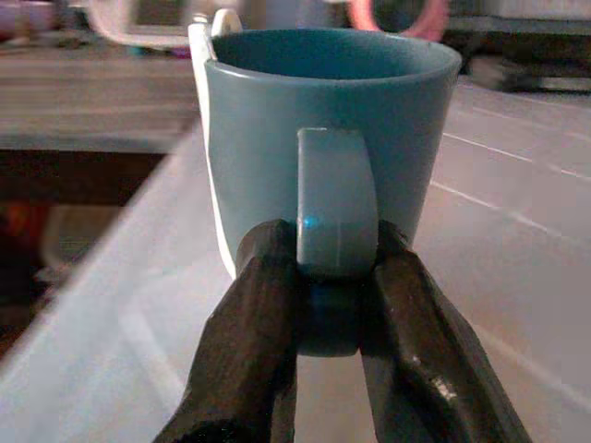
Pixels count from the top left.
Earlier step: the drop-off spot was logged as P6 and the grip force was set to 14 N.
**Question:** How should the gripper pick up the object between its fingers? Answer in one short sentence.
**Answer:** Close the fingers gently on both sides of the handle and keep the mug upright while lifting.

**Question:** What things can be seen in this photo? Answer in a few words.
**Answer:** A mug, dark gripper fingers, a white cable, a pale tabletop and a blurry pink ring.

**Question:** Where along the depth axis is the point at x=374, y=294, counting from the camera?
**Answer:** 7cm, roughly.

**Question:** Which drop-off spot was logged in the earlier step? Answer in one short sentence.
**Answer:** The drop-off spot was logged as P6.

**Question:** So which is further, the point at x=158, y=376 or the blue mug at pixel x=331, y=138?
**Answer:** That's the point at x=158, y=376.

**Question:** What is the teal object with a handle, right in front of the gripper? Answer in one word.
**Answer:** Mug

